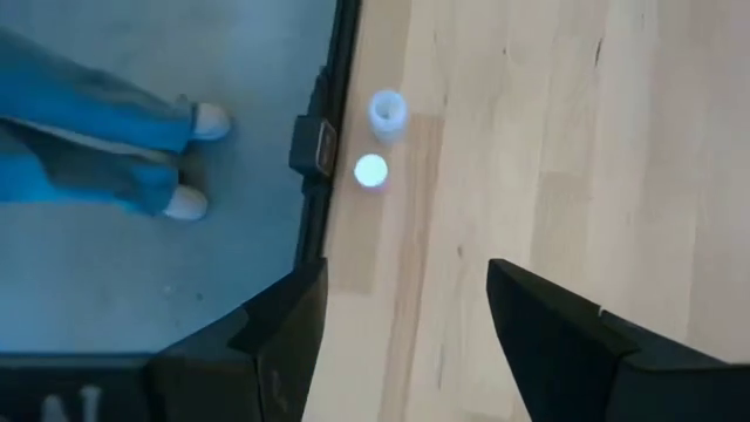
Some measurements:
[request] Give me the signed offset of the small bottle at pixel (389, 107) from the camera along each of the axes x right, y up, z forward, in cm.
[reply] (1.3, 8.4, 31.2)
